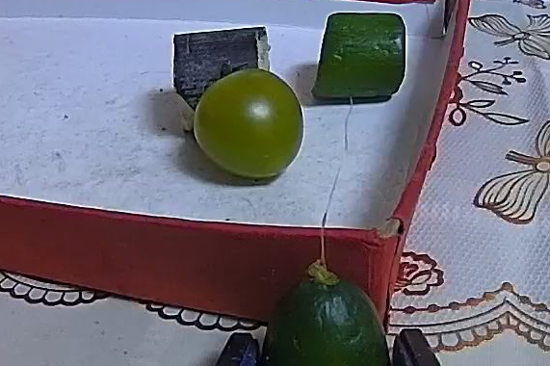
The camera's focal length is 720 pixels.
Prompt: Suppose the cucumber chunk at column 358, row 58 gets towed away from the green round fruit at column 248, row 123. Which side of the cucumber chunk at column 358, row 58 is at the front, left or right?
Response: Right

Prompt: If the cucumber chunk at column 358, row 58 and the green round fruit at column 248, row 123 were packed into a tray keeping their left-to-right order from the photo, which end would the green round fruit at column 248, row 123 go in, right or left?
Response: Left

